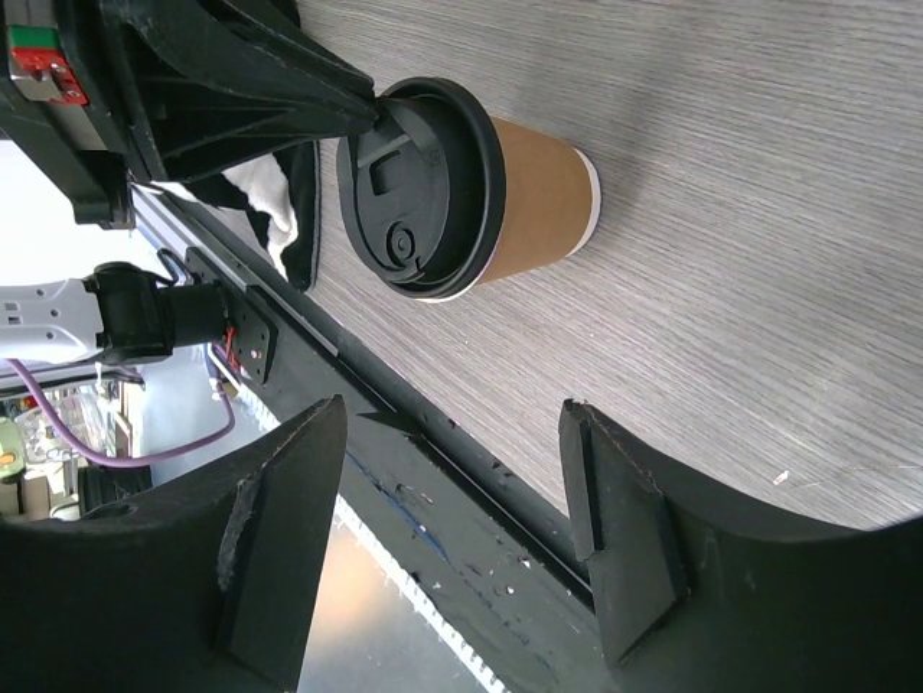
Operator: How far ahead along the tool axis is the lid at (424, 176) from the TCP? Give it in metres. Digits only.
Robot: 0.102
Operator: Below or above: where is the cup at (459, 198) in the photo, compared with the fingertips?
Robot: above
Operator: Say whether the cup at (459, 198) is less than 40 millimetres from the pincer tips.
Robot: no
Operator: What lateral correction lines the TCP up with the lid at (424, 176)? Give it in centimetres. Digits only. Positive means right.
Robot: -1.2
